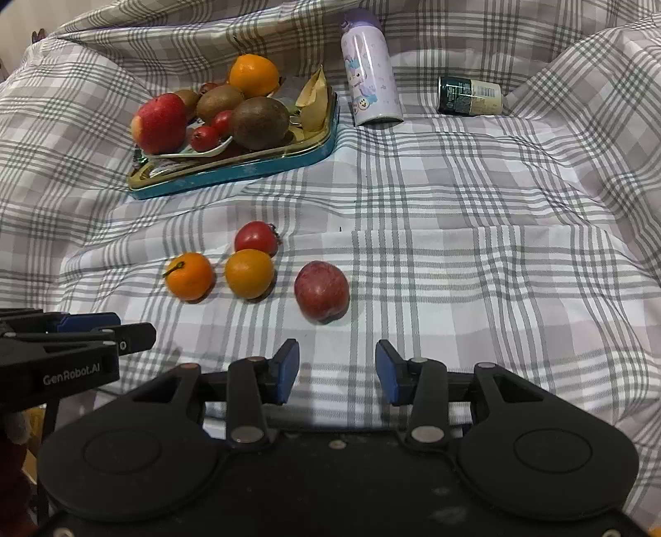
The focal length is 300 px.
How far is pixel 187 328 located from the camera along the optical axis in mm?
239

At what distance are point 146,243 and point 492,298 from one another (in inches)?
13.22

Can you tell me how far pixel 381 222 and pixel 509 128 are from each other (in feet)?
0.840

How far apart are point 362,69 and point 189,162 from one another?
255 mm

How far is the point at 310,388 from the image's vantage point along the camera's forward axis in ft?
0.652

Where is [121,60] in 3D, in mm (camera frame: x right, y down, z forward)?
(-417, -402, 370)

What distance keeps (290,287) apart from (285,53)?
40.9 centimetres

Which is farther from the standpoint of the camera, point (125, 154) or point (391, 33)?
point (125, 154)

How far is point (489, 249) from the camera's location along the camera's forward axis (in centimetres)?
23.5

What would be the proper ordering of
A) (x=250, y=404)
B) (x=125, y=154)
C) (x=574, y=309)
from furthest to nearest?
(x=125, y=154), (x=574, y=309), (x=250, y=404)

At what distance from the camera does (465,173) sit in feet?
1.001

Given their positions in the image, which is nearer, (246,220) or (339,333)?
(339,333)

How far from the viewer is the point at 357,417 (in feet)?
0.599

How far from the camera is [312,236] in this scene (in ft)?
0.871

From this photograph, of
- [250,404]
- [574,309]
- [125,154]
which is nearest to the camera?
[250,404]

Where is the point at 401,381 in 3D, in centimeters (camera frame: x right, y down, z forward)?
(2.0, 3.6, 9.5)

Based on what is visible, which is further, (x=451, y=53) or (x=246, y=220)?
(x=451, y=53)

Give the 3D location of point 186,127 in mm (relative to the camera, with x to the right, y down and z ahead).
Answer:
(-199, -185, 333)

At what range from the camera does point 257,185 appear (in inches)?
12.31

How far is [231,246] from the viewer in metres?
0.285

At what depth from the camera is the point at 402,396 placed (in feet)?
0.305

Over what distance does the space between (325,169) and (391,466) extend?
304mm

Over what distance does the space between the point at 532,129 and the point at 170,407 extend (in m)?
0.465
